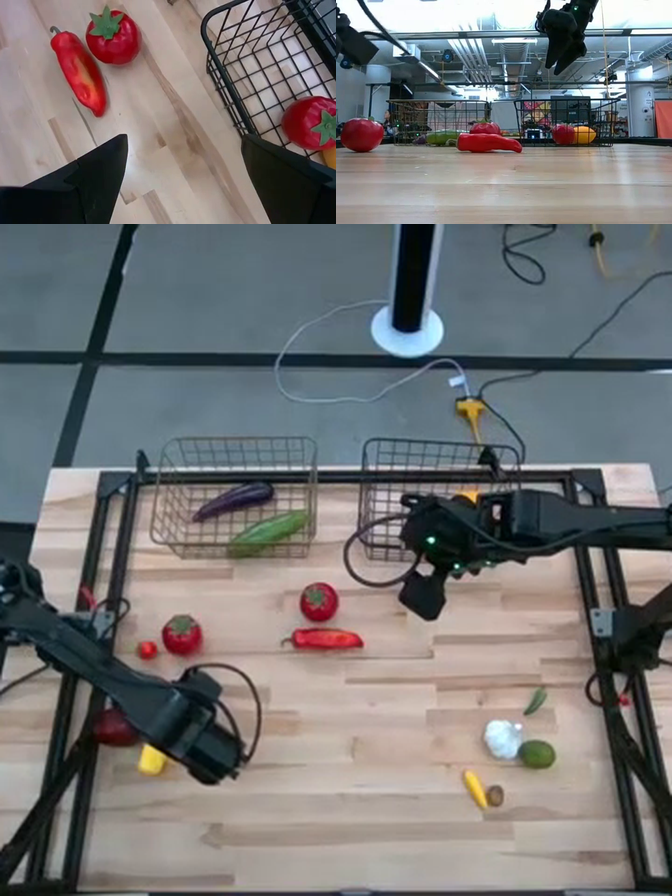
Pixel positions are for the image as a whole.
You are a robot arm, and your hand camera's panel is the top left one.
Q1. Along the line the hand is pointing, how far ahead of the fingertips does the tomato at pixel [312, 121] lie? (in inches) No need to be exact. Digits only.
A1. 5

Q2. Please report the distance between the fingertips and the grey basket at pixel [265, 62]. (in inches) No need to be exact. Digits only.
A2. 10

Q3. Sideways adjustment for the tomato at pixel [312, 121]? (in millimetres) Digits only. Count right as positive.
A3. 155

